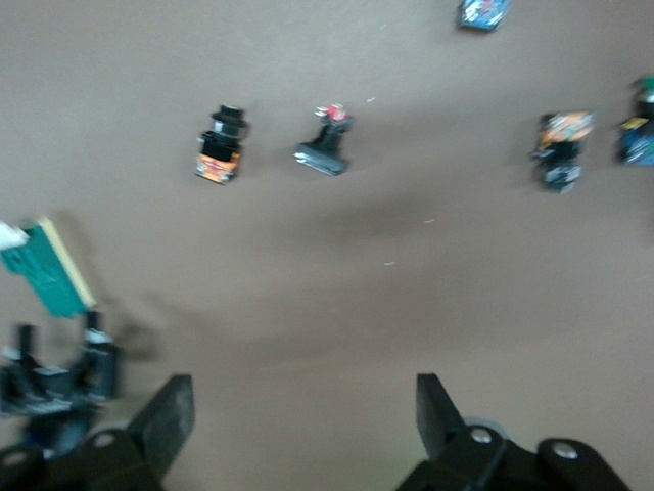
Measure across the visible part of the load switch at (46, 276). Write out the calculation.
Physical span ≈ 12.4 cm
Opposite edges: (19, 227), (69, 317)
Span in the image = sqrt((69 - 19)^2 + (317 - 227)^2) = 103 px
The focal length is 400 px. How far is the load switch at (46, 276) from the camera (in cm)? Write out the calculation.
Distance = focal length * physical span / span in the image = 400 * 12.4 / 103 = 48.2 cm
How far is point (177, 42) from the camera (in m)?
0.39
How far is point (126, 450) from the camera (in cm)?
10.7
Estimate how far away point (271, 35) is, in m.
0.38
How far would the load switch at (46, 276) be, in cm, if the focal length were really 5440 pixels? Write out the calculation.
Distance = focal length * physical span / span in the image = 5440 * 12.4 / 103 = 654.9 cm
